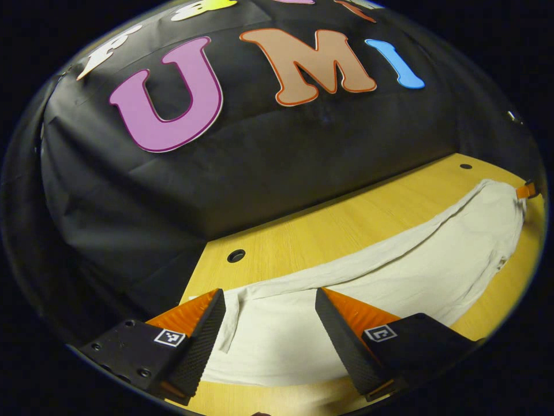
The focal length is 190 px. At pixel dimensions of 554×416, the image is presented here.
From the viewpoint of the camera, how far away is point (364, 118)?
40.0cm

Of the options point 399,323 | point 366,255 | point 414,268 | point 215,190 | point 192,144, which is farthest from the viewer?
point 215,190

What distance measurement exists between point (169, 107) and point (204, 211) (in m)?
0.322

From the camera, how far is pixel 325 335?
6.87 inches

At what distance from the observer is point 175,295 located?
0.553m

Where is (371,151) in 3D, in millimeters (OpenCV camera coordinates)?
(271, -185, 458)

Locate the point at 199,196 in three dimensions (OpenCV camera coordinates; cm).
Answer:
(-20.3, -3.4, 45.2)

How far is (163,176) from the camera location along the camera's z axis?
1.294 ft

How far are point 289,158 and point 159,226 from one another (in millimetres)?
429

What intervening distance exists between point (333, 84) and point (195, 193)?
469 millimetres

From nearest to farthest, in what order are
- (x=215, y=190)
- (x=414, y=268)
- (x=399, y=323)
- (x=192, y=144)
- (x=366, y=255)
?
(x=399, y=323) → (x=414, y=268) → (x=366, y=255) → (x=192, y=144) → (x=215, y=190)

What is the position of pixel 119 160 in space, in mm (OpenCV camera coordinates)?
(-401, -142, 330)

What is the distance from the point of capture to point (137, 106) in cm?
27.5

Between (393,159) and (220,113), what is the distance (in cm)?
51.8

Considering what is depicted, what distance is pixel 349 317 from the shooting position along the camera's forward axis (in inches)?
3.47

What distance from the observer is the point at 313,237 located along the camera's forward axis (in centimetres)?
41.9

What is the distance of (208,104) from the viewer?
1.052 ft

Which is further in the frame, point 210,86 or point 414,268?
point 210,86

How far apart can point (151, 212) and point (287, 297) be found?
43.6 cm

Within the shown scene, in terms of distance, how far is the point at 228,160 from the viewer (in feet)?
1.351

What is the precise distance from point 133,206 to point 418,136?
931mm

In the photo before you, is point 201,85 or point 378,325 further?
point 201,85

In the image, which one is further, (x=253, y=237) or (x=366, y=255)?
(x=253, y=237)
